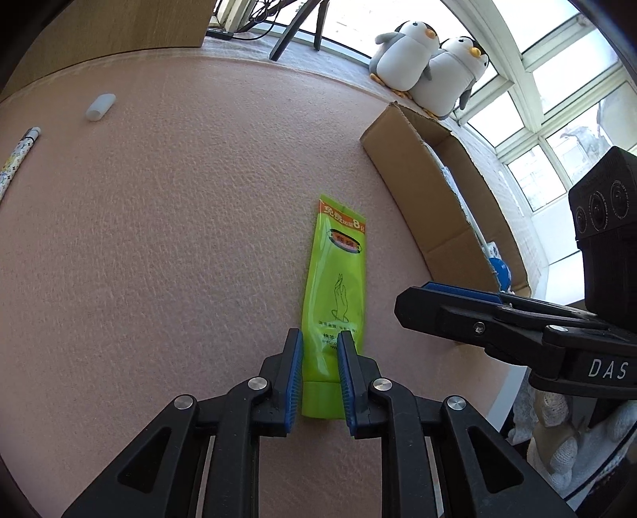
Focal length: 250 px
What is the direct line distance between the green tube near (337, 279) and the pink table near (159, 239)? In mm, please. Approx. 112mm
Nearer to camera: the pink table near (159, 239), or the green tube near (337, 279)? The pink table
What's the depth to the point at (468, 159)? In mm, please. Approx. 292mm
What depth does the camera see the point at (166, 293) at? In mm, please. Approx. 114mm
